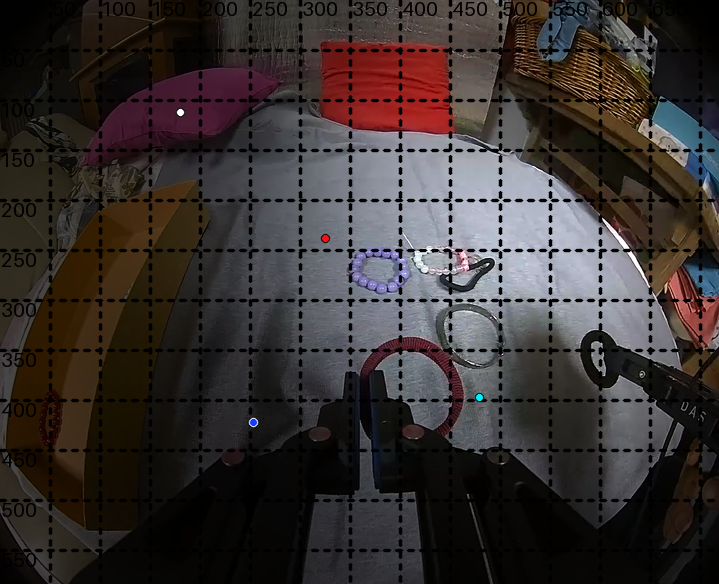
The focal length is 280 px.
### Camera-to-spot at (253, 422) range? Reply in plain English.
Its depth is about 170 mm.

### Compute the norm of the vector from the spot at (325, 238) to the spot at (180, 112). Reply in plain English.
I'd say 364 mm.

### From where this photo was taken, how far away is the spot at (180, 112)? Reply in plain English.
Its depth is about 298 mm.

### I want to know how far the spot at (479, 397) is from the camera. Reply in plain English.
Roughly 187 mm.

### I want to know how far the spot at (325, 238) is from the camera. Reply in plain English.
The camera is 290 mm from the spot at (325, 238).

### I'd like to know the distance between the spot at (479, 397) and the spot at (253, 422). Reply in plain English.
Best guess: 166 mm.

